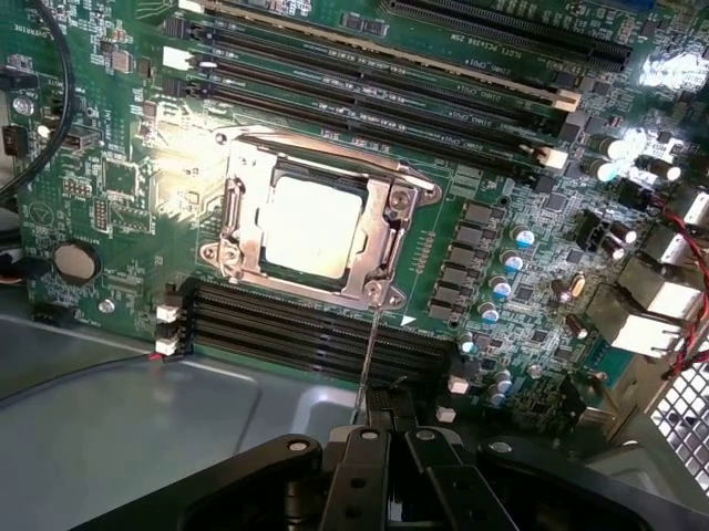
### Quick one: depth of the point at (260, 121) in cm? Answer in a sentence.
From the viewpoint of this photo, the point at (260, 121) is 18.5 cm away.

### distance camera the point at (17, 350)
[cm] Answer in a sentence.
By my estimate, the point at (17, 350) is 21.5 cm from the camera.

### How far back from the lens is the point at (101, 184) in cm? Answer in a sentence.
The distance from the camera to the point at (101, 184) is 20.4 cm.

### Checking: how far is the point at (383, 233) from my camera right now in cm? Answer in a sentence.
The point at (383, 233) appears at a camera distance of 19.5 cm.

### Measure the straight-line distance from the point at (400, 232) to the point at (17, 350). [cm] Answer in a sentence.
The Euclidean distance from the point at (400, 232) to the point at (17, 350) measures 19.8 cm.

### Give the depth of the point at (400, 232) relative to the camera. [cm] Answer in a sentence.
In this image, the depth of the point at (400, 232) is roughly 19.7 cm.

